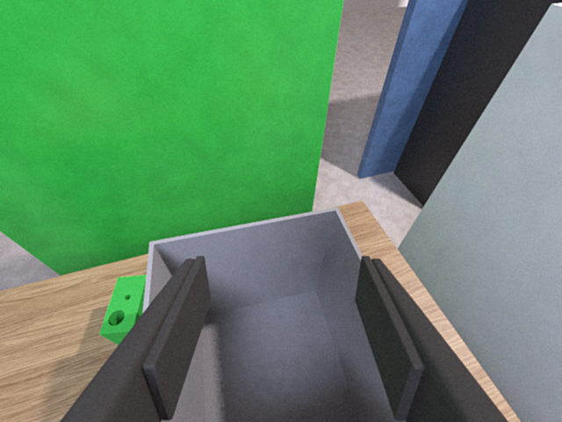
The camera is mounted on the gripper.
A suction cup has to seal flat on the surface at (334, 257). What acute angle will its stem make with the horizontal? About 0°.
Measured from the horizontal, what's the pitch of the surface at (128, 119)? About 90°.
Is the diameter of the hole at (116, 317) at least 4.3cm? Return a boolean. False
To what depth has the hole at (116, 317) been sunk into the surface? About 2.3cm.
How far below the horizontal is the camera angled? About 49°.
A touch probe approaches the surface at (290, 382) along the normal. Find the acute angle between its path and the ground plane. About 90°.
